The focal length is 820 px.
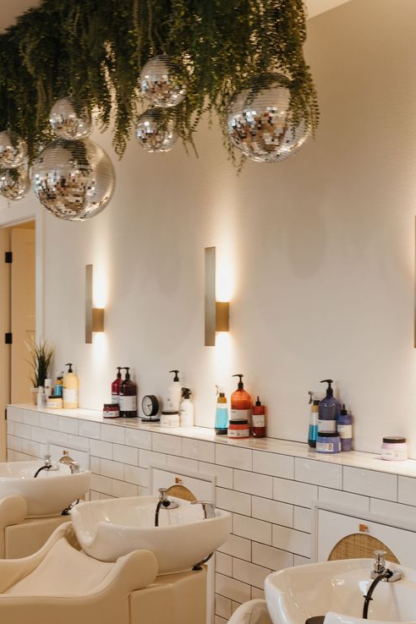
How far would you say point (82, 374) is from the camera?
208 inches

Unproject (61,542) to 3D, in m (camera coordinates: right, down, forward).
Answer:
(-0.54, 0.85, 2.98)

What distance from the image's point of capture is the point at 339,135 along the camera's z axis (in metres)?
3.48

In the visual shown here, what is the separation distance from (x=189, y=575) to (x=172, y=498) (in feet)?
2.17

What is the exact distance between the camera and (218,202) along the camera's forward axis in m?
4.14

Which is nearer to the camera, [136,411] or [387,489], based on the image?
[387,489]

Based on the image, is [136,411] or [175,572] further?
[136,411]

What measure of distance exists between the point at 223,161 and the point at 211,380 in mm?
1089

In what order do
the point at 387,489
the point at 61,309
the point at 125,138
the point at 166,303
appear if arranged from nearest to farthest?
1. the point at 387,489
2. the point at 125,138
3. the point at 166,303
4. the point at 61,309

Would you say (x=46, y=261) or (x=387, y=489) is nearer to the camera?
(x=387, y=489)

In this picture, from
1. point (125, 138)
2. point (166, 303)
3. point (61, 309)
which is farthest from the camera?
point (61, 309)

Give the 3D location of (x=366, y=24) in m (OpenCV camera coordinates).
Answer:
(0.64, -1.15, 3.40)

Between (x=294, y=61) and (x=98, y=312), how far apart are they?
249 cm

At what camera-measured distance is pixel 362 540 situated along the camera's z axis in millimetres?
2881

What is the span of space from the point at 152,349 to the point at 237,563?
149cm

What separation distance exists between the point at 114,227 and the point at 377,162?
6.90 feet

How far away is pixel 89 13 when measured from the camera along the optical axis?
3562 mm

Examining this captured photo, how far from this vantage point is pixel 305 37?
3035 millimetres

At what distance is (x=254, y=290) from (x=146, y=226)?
3.50 ft

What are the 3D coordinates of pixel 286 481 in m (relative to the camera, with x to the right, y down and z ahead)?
(0.31, 0.67, 3.21)

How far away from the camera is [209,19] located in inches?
115

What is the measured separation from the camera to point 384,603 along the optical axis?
2.15 metres

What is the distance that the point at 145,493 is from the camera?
13.2 feet
